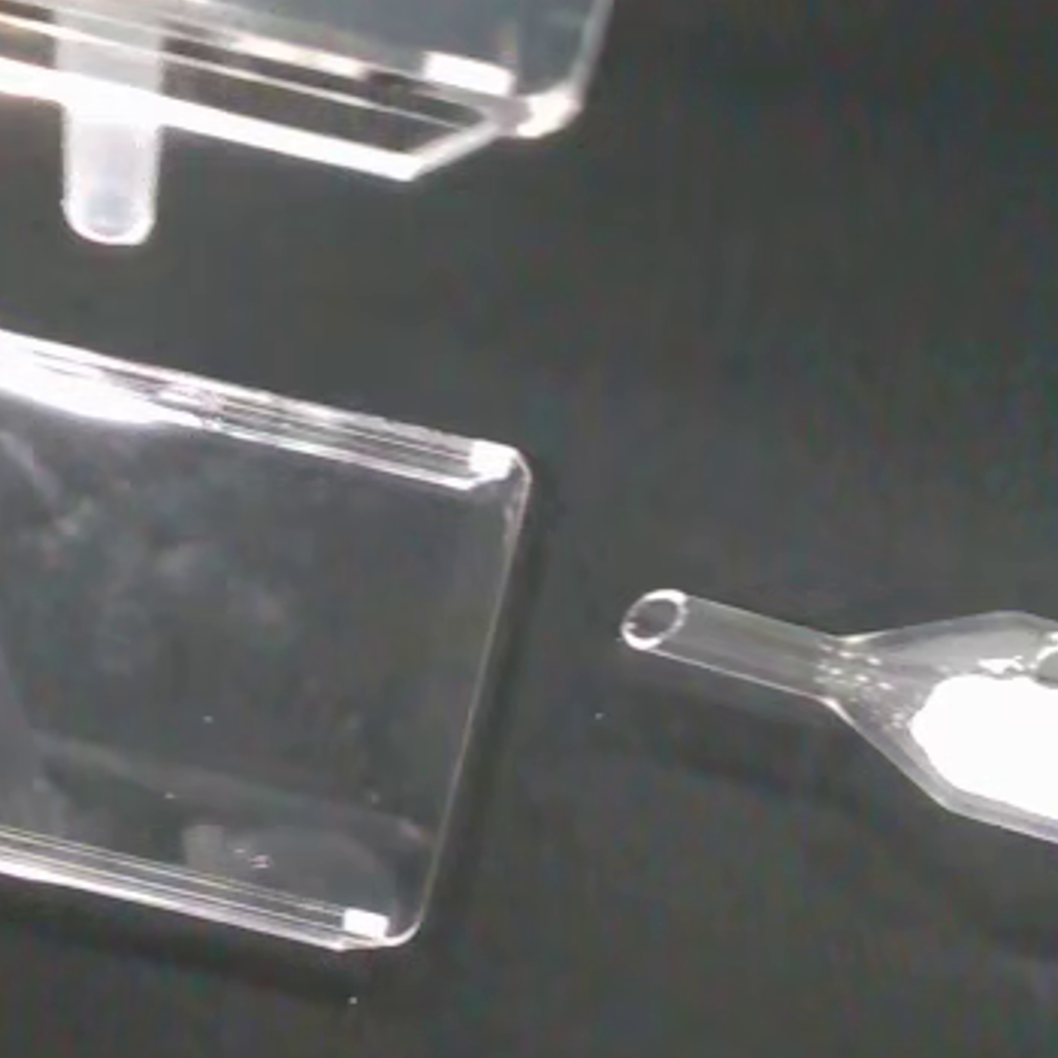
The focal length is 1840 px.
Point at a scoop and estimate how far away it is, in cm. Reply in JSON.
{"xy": [1041, 726], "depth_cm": 31.7}
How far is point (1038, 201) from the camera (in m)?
0.372
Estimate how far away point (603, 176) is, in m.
0.368
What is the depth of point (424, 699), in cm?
31.7
